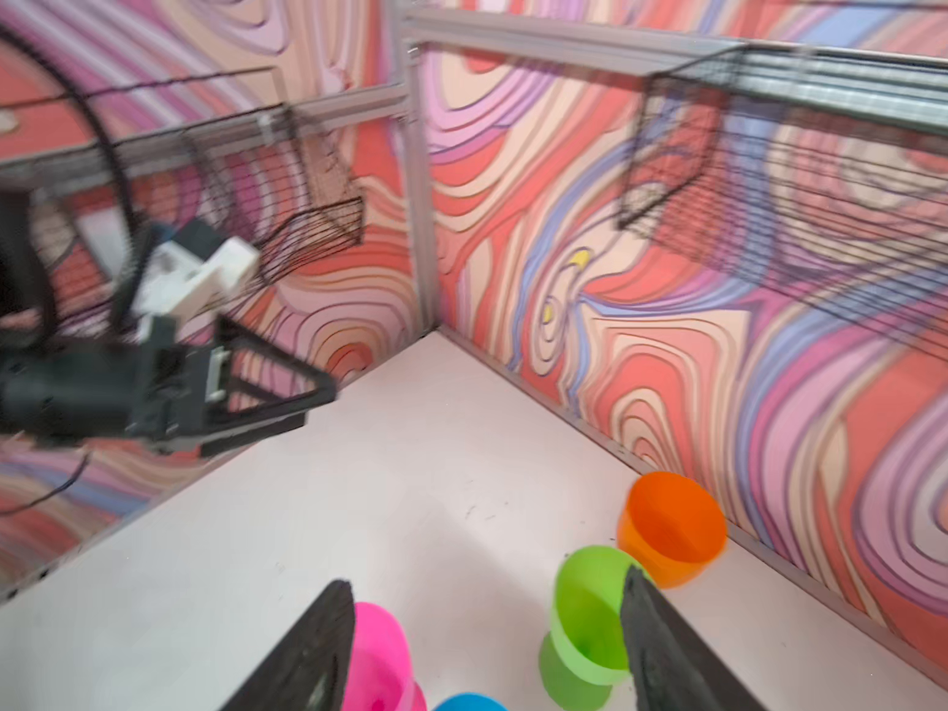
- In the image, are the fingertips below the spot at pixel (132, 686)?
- No.
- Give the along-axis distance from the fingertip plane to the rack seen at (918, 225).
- About 10.5 in.
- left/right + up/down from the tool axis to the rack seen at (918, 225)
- 13.6 in right, 1.4 in up.
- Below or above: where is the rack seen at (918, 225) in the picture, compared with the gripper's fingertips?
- Above.
